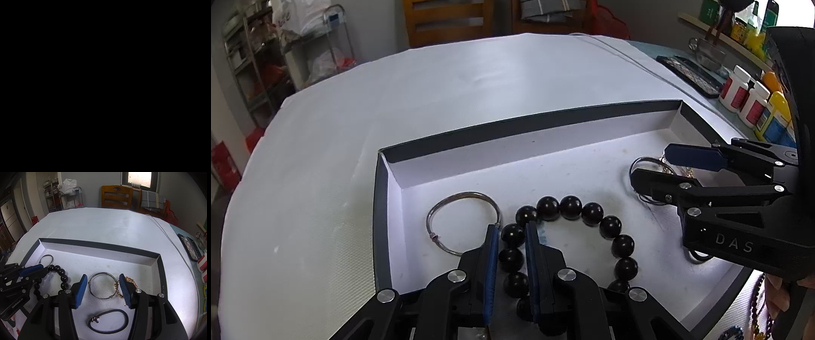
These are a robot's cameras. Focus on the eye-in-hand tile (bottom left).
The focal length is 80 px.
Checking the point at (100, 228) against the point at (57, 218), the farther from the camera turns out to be the point at (57, 218).
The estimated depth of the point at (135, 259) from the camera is fifteen centimetres.
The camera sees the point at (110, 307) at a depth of eleven centimetres.
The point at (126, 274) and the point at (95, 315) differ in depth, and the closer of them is the point at (95, 315).
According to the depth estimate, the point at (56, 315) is nine centimetres from the camera.
